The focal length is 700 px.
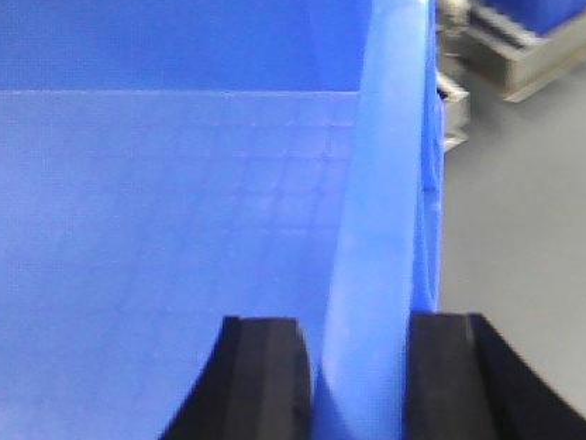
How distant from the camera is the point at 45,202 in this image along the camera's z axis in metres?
0.37

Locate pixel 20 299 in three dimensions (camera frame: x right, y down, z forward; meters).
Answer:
(-0.126, 0.037, 0.342)

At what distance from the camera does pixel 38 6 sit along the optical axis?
34.1 centimetres

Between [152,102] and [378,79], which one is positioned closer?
[378,79]

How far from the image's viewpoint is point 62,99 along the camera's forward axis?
388 mm

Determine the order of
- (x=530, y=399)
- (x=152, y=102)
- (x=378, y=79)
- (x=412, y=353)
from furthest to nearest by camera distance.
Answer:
(x=152, y=102), (x=378, y=79), (x=412, y=353), (x=530, y=399)

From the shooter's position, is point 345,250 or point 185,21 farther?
point 185,21

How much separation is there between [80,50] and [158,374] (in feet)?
0.56

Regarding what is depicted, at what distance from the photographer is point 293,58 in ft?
1.13

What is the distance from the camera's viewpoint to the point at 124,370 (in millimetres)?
306

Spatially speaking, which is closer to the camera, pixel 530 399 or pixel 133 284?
pixel 530 399

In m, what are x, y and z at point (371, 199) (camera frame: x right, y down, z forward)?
(0.014, -0.004, 0.123)

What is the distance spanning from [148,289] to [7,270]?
0.08 m

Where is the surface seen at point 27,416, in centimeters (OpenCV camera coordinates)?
(-10.9, 8.1, 30.6)

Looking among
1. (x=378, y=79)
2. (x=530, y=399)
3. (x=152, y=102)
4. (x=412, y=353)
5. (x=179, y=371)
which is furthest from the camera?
(x=152, y=102)

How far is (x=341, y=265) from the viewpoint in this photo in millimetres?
128

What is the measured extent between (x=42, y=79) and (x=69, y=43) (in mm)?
32

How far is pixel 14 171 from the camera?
1.278ft

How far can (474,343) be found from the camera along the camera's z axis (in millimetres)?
107

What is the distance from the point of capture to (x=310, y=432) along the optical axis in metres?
0.11

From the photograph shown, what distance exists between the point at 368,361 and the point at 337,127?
0.812 ft

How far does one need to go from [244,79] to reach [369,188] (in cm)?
24.8
